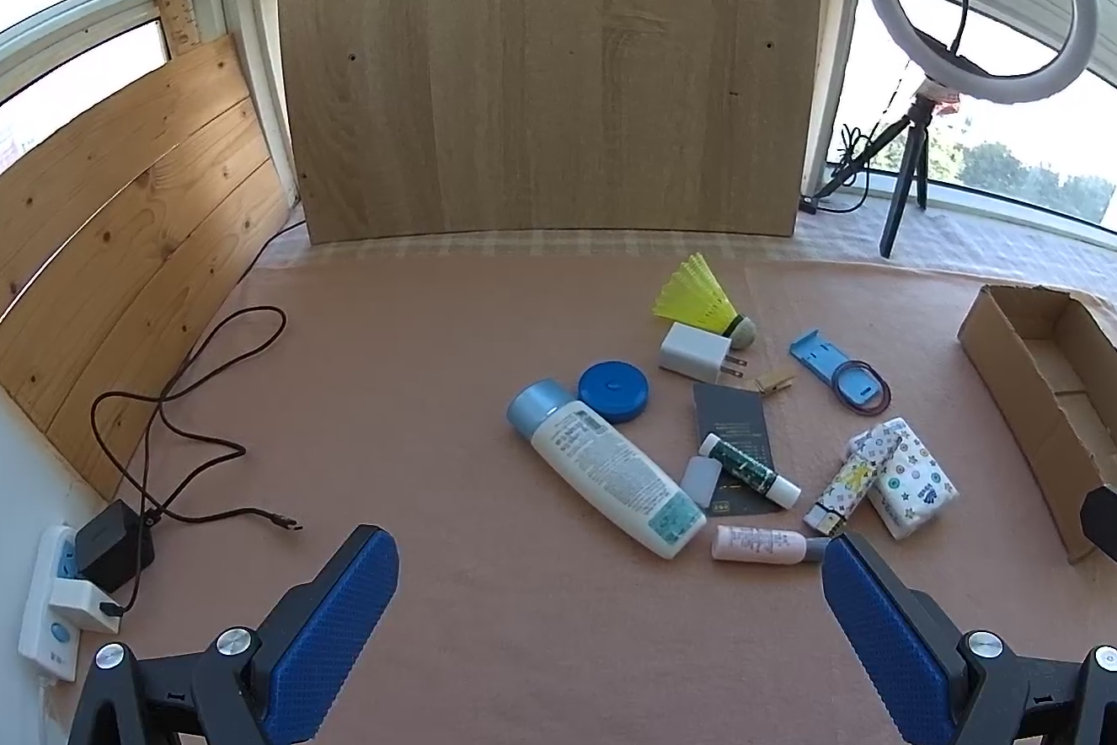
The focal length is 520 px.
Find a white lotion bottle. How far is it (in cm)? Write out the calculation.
Position in the image: (606, 467)
Opposite edges: (580, 493), (628, 441)
Size in the image = √((628 - 580)² + (493 - 441)²) = 71 px
Real size ≈ 4.3 cm
Depth = focal length · real size / size in the image = 520 · 4.3 / 71 = 31.5 cm
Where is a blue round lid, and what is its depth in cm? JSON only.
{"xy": [610, 387], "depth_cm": 36.1}
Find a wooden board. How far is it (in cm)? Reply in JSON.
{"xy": [563, 37], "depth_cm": 40.6}
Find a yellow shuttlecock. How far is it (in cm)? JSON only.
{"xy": [694, 300], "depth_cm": 39.3}
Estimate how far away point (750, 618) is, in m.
0.262
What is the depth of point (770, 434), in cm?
34.9
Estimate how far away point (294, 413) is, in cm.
35.2
